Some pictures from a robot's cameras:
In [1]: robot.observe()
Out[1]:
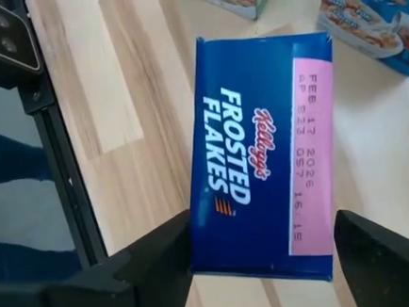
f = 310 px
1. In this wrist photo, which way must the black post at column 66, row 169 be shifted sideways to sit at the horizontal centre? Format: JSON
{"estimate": "right"}
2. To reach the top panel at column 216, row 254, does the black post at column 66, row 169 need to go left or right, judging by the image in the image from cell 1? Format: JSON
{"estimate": "right"}
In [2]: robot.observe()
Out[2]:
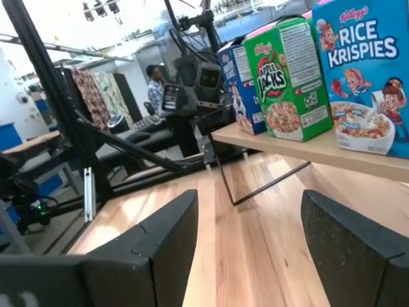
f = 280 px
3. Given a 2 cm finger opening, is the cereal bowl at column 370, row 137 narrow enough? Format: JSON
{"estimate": false}
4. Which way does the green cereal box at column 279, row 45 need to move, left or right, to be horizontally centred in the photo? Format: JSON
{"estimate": "left"}
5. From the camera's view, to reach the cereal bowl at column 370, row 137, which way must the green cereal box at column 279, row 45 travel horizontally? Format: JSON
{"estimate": "right"}
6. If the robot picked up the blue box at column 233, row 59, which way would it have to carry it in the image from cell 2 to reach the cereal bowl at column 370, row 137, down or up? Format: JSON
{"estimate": "down"}
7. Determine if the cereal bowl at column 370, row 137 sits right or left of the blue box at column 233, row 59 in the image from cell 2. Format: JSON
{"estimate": "right"}
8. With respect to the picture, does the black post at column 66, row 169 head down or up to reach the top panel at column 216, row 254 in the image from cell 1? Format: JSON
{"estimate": "down"}
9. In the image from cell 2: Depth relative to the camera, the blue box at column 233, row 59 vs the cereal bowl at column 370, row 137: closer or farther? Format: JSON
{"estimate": "farther"}
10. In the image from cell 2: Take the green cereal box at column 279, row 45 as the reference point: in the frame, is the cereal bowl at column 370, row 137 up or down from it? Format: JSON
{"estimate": "down"}
